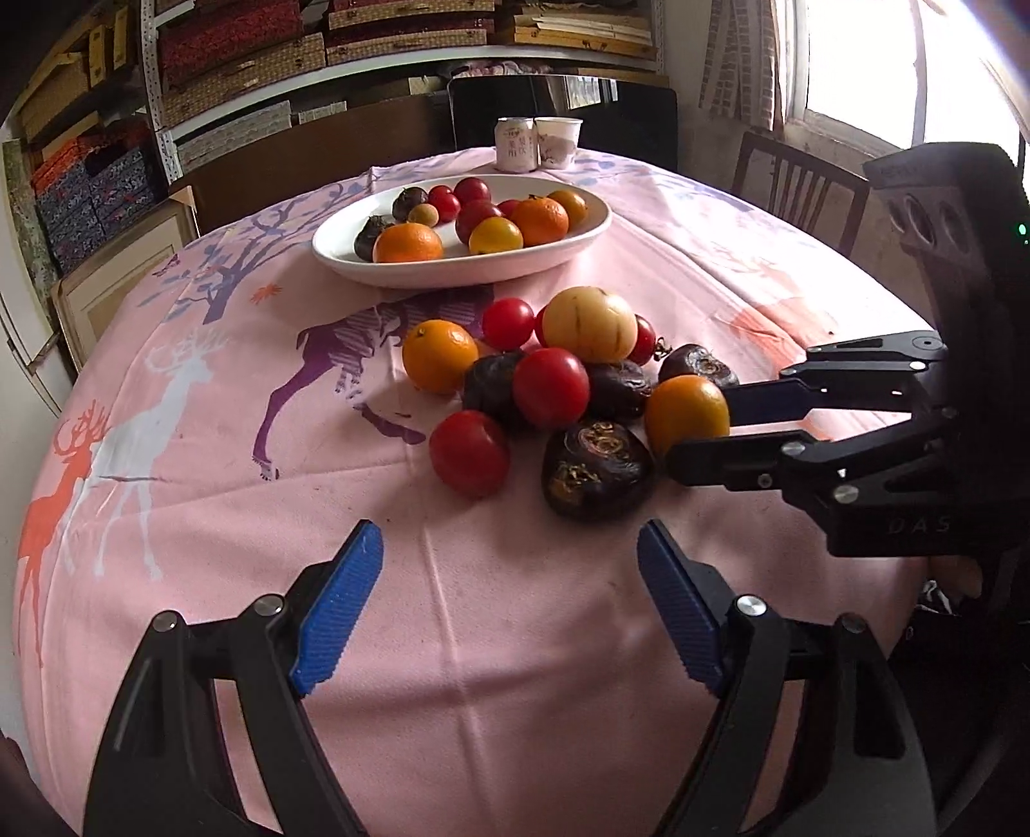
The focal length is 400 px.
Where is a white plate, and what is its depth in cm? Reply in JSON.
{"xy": [459, 268], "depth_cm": 22.3}
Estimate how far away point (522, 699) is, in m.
0.098
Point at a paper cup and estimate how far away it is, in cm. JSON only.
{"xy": [555, 132], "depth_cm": 47.7}
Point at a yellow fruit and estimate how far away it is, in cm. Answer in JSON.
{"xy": [588, 320], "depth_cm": 15.4}
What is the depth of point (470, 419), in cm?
14.9
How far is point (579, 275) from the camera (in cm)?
27.6
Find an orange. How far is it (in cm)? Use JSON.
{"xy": [438, 353], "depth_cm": 17.6}
